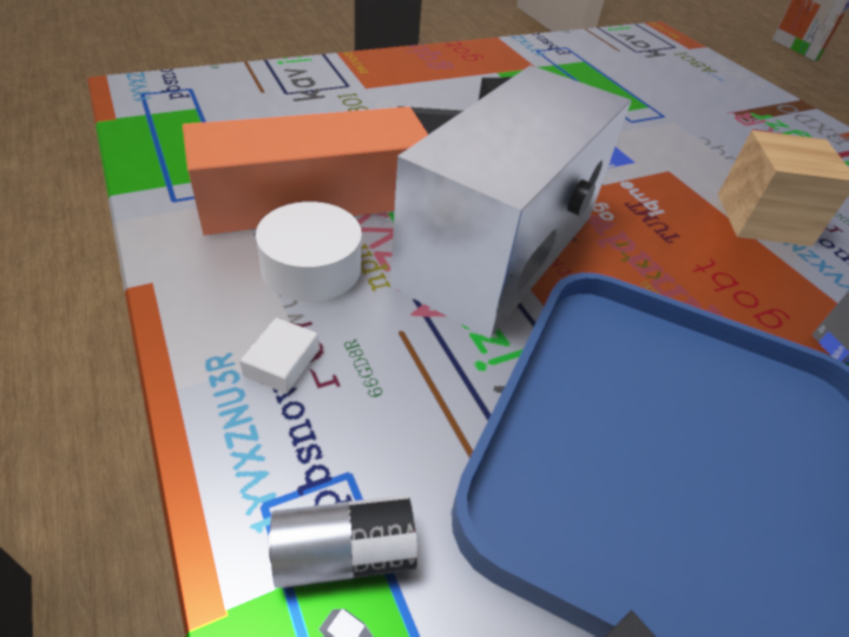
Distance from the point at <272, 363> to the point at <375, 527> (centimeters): 9.6
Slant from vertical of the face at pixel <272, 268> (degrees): 0
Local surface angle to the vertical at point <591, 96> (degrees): 90
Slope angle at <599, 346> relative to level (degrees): 0
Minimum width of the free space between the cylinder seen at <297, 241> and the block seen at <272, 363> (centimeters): 2.5
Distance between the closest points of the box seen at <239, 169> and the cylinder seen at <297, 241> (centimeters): 1.3
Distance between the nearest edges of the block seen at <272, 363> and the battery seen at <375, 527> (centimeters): 6.4
